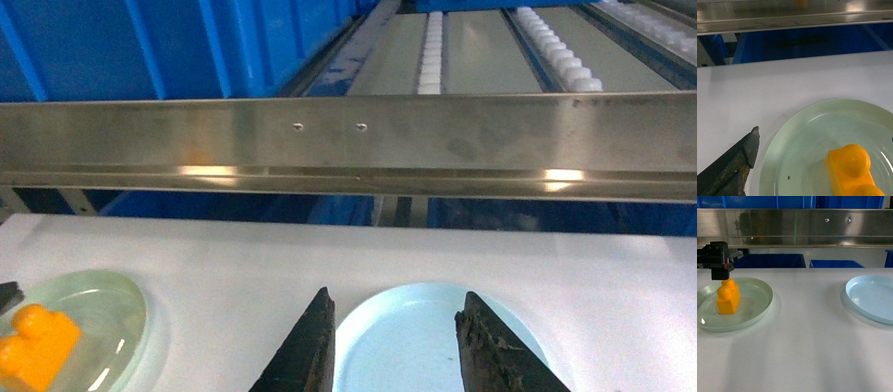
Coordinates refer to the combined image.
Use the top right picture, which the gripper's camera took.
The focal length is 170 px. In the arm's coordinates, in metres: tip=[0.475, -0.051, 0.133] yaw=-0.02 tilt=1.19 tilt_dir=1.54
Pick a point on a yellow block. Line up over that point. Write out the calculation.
Yellow block: pixel (852, 169)
Spot straight below the gripper: (819, 176)
Error right in the image ≈ 0.023 m
Error up in the image ≈ -0.008 m, ignoring height (the point only appears above the landing spot because of the viewpoint)
Image right, in the arm's axes = (cos(yaw), sin(yaw)) = (cos(-0.02), sin(-0.02)) = (1.000, -0.020)
Image up, in the arm's axes = (-sin(yaw), cos(yaw)) = (0.020, 1.000)
Move = error right × image right + error up × image up = 0.023 × (1.000, -0.020) + (-0.008) × (0.020, 1.000) = (0.023, -0.008) m
Target = tip + move = (0.475, -0.051) + (0.023, -0.008) = (0.498, -0.059) m
Length of the move = √(0.023² + (-0.008)²) = 0.024 m
Already lined up (within 0.02 m)? 0.024 ≥ 0.02, so no
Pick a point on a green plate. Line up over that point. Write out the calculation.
Green plate: pixel (799, 143)
Spot straight below the gripper: (819, 176)
Error right in the image ≈ -0.022 m
Error up in the image ≈ 0.036 m
Image right, in the arm's axes = (cos(yaw), sin(yaw)) = (cos(-0.02), sin(-0.02)) = (1.000, -0.020)
Image up, in the arm's axes = (-sin(yaw), cos(yaw)) = (0.020, 1.000)
Move = error right × image right + error up × image up = -0.022 × (1.000, -0.020) + 0.036 × (0.020, 1.000) = (-0.021, 0.036) m
Target = tip + move = (0.475, -0.051) + (-0.021, 0.036) = (0.454, -0.015) m
Length of the move = √((-0.021)² + 0.036²) = 0.042 m
Already lined up (within 0.02 m)? 0.042 ≥ 0.02, so no
